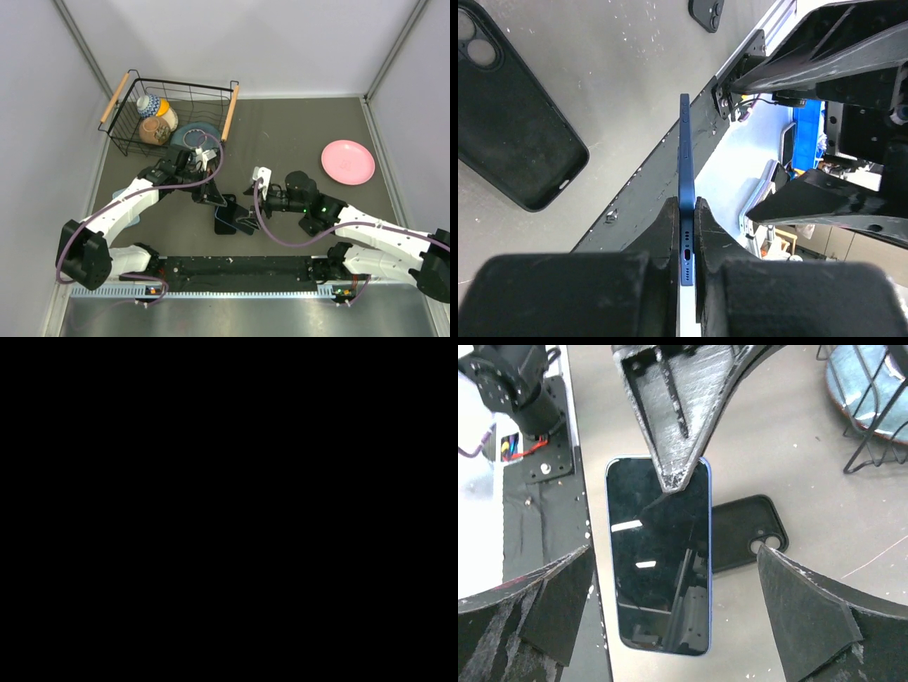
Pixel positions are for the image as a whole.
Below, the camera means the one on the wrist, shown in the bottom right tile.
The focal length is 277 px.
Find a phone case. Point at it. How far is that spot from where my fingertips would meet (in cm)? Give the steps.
Where the fingertips would meet: at (675, 553), depth ~ 14.9 cm
Phone case: at (745, 531), depth ~ 32.4 cm
Ahead = object depth - fingertip depth = 32.4 - 14.9 = 17.5 cm
Right of the fingertips ~ 7.8 cm
Down from the fingertips ~ -0.2 cm
Total distance = sqrt(ahead**2 + right**2 + down**2) = sqrt(17.5**2 + 7.8**2 + (-0.2)**2) = 19.2 cm
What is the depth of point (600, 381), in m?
0.450
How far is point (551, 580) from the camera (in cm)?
9.9
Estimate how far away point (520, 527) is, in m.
0.354
